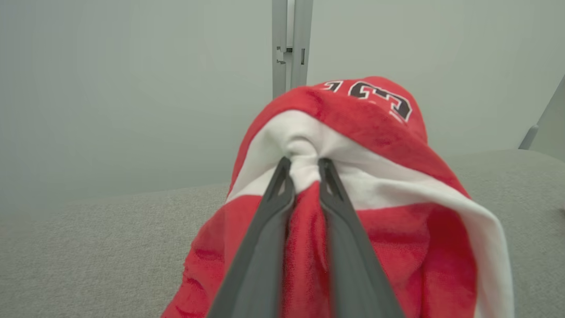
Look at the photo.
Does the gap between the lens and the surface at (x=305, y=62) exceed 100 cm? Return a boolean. false
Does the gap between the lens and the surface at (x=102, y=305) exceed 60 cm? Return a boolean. false
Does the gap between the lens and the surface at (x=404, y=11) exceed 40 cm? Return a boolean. true
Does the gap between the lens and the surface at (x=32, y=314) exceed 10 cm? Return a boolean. true
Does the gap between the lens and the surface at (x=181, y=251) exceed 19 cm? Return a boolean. true
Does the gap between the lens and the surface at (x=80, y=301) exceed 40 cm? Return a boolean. false
